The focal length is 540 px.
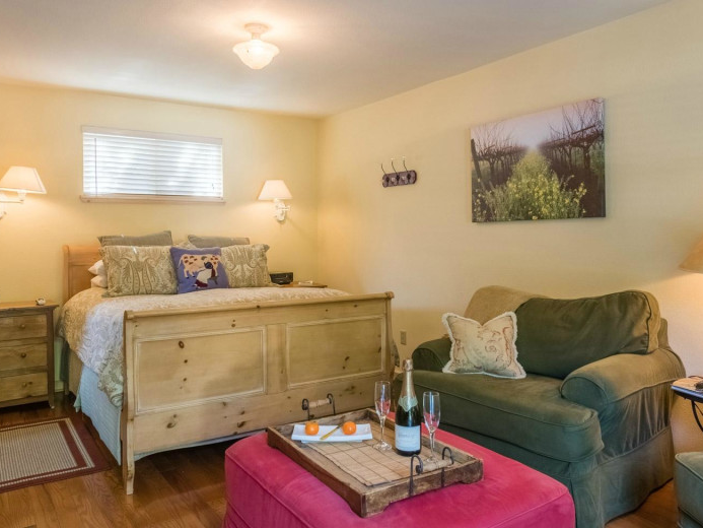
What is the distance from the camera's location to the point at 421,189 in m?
4.26

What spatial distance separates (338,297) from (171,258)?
137 cm

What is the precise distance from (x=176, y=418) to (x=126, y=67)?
7.93 ft

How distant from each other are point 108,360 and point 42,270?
192 centimetres

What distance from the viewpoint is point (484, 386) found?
99.8 inches

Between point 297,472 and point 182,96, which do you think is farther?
point 182,96

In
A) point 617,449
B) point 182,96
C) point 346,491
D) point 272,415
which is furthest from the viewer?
point 182,96

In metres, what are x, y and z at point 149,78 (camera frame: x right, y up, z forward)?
(-1.46, 1.34, 3.90)

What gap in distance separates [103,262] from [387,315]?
2.04 meters

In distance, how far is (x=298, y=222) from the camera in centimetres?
540

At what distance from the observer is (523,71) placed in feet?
11.4

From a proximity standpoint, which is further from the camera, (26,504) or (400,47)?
(400,47)

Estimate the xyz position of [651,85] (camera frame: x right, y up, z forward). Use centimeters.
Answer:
(154, 92, 286)

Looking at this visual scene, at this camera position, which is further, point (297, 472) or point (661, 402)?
point (661, 402)

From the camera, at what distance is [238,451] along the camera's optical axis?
1.97 meters

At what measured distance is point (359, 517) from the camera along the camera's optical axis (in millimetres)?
1472

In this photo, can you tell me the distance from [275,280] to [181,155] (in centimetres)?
138

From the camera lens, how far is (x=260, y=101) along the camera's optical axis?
4.61 m

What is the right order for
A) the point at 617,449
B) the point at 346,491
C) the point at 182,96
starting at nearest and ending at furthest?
the point at 346,491 → the point at 617,449 → the point at 182,96

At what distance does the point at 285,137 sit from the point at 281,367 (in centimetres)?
296

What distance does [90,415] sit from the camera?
326cm

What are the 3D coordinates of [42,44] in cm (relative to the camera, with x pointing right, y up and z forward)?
(-183, 130, 317)

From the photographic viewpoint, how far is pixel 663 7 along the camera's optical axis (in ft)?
9.14
